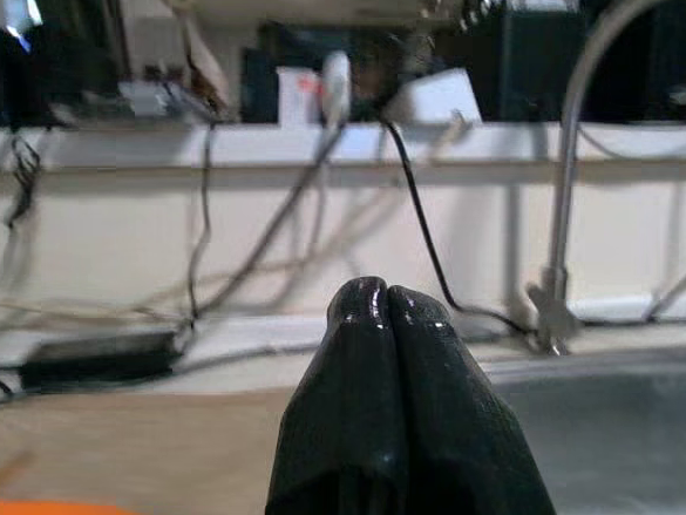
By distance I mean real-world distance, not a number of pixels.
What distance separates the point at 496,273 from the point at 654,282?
20.6 cm

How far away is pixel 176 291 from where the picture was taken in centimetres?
50.2

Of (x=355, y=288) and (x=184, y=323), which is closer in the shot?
(x=355, y=288)

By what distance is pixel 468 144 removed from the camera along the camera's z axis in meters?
0.49

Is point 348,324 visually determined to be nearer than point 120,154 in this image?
Yes

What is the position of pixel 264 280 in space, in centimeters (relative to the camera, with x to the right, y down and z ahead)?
(-8.6, 2.6, 52.0)

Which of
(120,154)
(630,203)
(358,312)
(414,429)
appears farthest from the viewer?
(630,203)

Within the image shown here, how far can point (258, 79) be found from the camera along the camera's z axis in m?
0.52

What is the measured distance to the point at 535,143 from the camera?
49.5 cm

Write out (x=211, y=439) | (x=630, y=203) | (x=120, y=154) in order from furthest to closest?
(x=630, y=203), (x=120, y=154), (x=211, y=439)

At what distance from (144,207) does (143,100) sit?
0.12 meters

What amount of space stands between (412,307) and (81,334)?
0.50 metres

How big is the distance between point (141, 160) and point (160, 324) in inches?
6.66

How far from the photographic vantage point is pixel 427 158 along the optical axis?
19.16 inches

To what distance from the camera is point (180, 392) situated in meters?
0.44

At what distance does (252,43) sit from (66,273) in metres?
0.33

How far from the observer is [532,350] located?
0.51 metres

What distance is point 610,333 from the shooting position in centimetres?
54.8

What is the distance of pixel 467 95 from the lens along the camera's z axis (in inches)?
17.91

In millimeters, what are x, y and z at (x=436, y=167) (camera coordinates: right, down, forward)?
(102, -98, 515)

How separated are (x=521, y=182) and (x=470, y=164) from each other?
0.07 m

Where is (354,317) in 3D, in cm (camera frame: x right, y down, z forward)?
(0.2, 1.0, 8.1)
